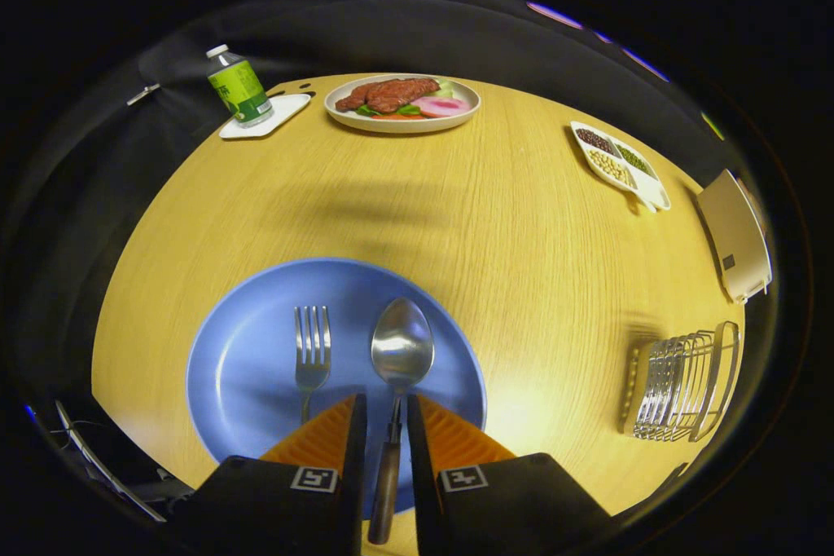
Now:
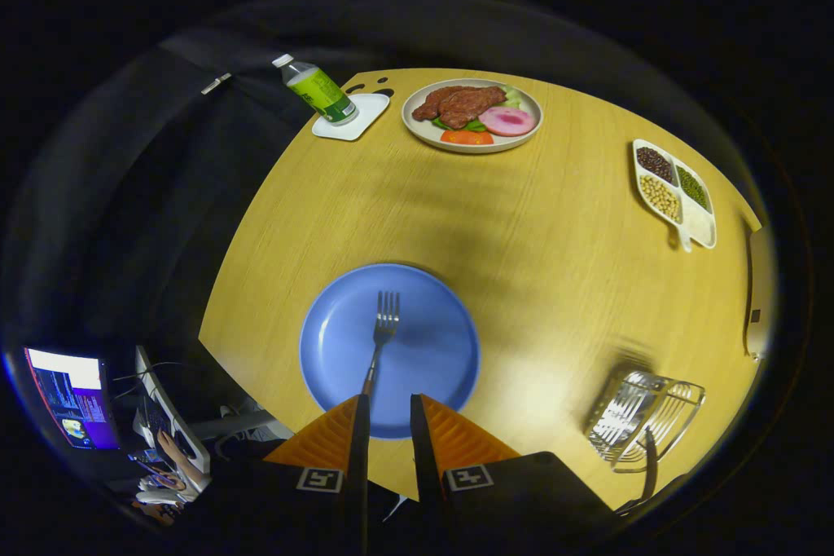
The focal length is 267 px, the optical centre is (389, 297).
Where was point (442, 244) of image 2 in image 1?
[381, 232]
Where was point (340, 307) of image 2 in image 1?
[243, 333]
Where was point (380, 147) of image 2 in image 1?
[295, 139]
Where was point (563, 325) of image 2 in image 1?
[563, 312]
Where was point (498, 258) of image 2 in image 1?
[461, 241]
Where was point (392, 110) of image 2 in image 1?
[313, 106]
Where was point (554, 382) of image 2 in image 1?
[574, 386]
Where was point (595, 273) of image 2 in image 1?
[577, 247]
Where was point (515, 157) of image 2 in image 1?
[454, 138]
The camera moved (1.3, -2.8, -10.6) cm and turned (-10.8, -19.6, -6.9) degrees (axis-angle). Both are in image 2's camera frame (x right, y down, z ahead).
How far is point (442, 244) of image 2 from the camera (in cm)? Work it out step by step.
In image 1: (381, 232)
Lens distortion: too large to triangulate
Depth ≈ 29.4 cm
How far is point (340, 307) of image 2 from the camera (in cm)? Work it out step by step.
In image 1: (243, 333)
Lens distortion: too large to triangulate
Depth ≈ 31.2 cm
